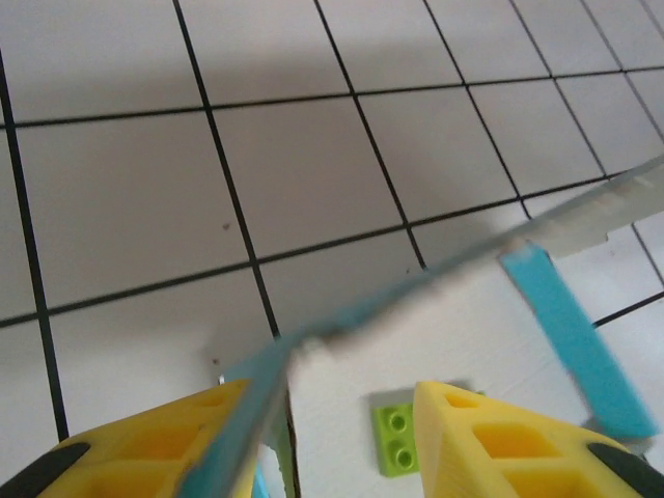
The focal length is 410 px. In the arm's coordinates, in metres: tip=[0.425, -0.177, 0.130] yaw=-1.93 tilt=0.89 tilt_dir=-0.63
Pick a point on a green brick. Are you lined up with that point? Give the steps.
Green brick: at (390, 420)
Spot straight below the gripper: (255, 409)
Error right in the picture ≈ 0.067 m
Error up in the picture ≈ -0.005 m
Picture right, in the arm's axes = (cos(yaw), sin(yaw)) = (cos(-1.93), sin(-1.93)) = (-0.352, -0.936)
Picture up, in the arm's axes = (-sin(yaw), cos(yaw)) = (0.936, -0.352)
Move = error right * picture right + error up * picture up = 0.067 * (-0.352, -0.936) + (-0.005) * (0.936, -0.352) = (-0.028, -0.061) m
Target = tip + move = (0.425, -0.177) + (-0.028, -0.061) = (0.397, -0.238) m
Distance to move = sqrt((-0.028)^2 + (-0.061)^2) = 0.067 m
Lined up (within 0.02 m)? 0.067 >= 0.02, so no
